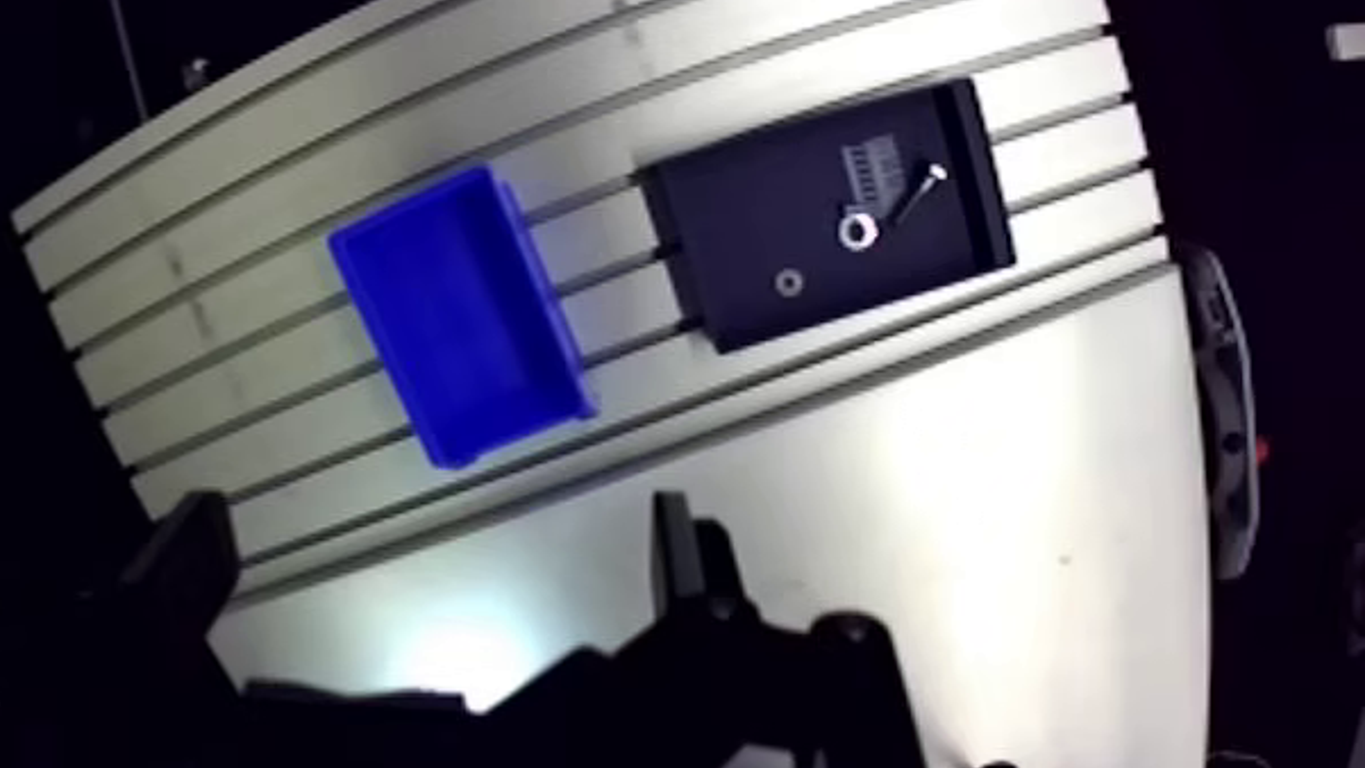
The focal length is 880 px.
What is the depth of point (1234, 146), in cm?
125.4
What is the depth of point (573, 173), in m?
0.533
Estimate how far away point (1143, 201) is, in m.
0.520
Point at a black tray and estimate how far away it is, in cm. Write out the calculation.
Location: (752, 196)
Edges: (803, 121), (861, 311)
Size in pixels = √((861 − 803)² + (311 − 121)²) = 199 px
Actual size ≈ 12.7 cm
Depth = focal length × actual size / size in pixels = 880 × 12.7 / 199 = 56.2 cm
